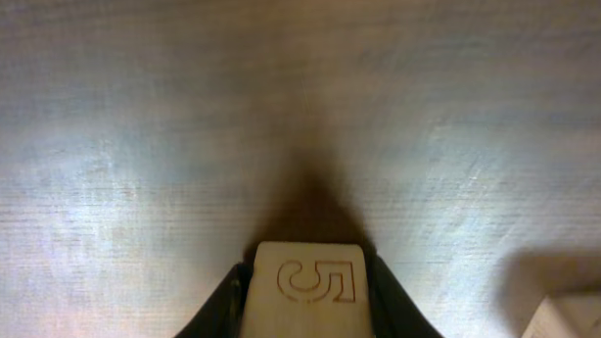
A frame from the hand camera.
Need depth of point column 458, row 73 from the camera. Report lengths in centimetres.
~6.8 cm
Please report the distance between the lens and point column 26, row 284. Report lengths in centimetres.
~10.5 cm
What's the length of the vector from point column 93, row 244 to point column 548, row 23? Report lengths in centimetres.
~12.8 cm
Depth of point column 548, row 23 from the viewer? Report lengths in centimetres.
~6.2 cm
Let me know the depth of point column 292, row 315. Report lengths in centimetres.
~7.0 cm
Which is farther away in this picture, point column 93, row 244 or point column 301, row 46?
point column 93, row 244
